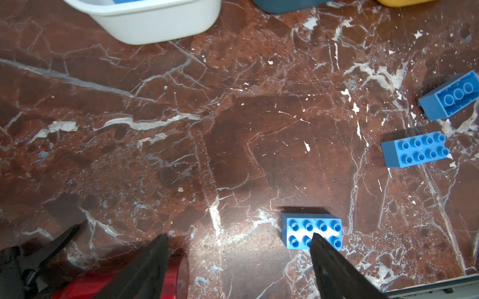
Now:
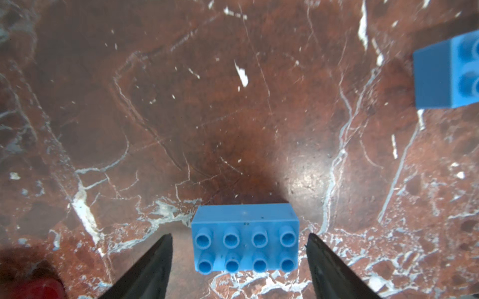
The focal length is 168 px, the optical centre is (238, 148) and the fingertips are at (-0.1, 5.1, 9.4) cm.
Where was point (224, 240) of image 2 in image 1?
[306, 227]
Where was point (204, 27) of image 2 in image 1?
[291, 125]
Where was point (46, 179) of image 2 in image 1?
[198, 192]
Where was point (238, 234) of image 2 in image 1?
[313, 224]
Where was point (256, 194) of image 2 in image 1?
[313, 208]
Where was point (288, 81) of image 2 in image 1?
[328, 150]
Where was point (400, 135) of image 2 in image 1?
[381, 179]
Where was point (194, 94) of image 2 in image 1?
[284, 153]
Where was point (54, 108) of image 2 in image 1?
[214, 154]
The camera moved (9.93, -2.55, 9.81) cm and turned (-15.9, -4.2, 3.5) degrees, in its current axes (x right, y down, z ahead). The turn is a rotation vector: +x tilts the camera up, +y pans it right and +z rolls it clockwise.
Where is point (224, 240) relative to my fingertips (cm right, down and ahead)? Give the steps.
Same point in image 1: (306, 227)
Lens distortion: small
Without the rotation = (306, 227) rotated by (15.9, 4.2, -3.5) degrees = (318, 173)
Parallax in x = 318 - 224 = 94 px
Pixels from centre = 318 - 238 = 80 px
Depth = (focal length × move right - pixels from centre × move ahead) / parallax = (168 × 9.93 - 80 × 9.81) / 94 = (1668.24 - 784.8) / 94 = 883.44 / 94 = 9.4 cm
Right of the camera ≈ -0.8 cm
Down from the camera ≈ 4.8 cm
From the fingertips = (right, down, depth) - fingertips = (-0.8, 4.8, 9.4) - (-0.1, 5.1, 9.4) = (-0.7, -0.3, 0.0) cm
Would closing now pinch that exact spot? yes
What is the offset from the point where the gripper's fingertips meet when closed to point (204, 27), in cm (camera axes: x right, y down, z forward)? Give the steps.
Same point in image 1: (291, 125)
Lens distortion: small
Without the rotation = (291, 125) rotated by (15.9, 4.2, -3.5) degrees = (307, 69)
Parallax in x = 307 - 204 = 103 px
Pixels from centre = 307 - 238 = 69 px
Depth = (focal length × move right - pixels from centre × move ahead) / parallax = (168 × 9.93 - 69 × 9.81) / 103 = (1668.24 - 676.89) / 103 = 991.35 / 103 = 9.6 cm
Right of the camera ≈ -2.0 cm
Down from the camera ≈ -6.5 cm
From the fingertips = (right, down, depth) - fingertips = (-2.0, -6.5, 9.6) - (-0.1, 5.1, 9.4) = (-1.9, -11.6, 0.2) cm
Would closing now pinch that exact spot? no
